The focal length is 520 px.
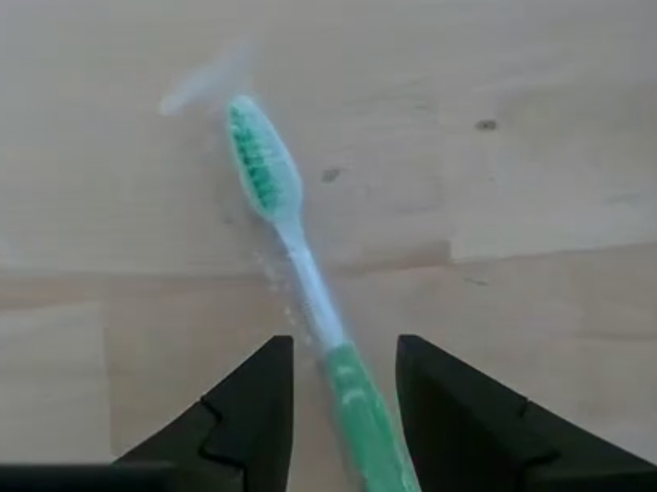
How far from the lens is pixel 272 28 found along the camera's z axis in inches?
5.28

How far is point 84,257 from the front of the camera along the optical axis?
122 mm

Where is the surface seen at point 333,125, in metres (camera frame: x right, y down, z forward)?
(0.001, -0.031, 0.134)

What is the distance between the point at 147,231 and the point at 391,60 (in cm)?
7.6

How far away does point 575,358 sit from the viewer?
138 millimetres

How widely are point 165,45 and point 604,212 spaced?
0.399 feet

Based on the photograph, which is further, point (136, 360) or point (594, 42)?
point (594, 42)

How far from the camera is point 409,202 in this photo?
0.135 metres

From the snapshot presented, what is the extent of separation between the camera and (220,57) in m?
0.132

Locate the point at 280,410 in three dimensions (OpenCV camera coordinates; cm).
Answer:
(-0.8, 2.6, 8.1)

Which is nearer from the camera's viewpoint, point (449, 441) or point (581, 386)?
point (449, 441)

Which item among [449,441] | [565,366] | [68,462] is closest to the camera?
[449,441]

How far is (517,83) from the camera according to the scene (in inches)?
5.61

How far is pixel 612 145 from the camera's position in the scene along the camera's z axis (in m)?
0.145

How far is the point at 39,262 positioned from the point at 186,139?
1.82 inches

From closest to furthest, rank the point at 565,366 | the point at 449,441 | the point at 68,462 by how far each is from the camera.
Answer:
the point at 449,441 < the point at 68,462 < the point at 565,366

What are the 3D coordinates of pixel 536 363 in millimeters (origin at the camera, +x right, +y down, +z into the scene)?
(53, 30, 137)

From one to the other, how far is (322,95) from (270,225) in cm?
3.6

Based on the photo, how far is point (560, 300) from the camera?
13.9 cm

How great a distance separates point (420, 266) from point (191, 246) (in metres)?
0.058

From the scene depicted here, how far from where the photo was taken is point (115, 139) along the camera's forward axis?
126mm

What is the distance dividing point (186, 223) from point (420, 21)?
3.17 inches

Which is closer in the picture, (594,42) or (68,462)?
(68,462)
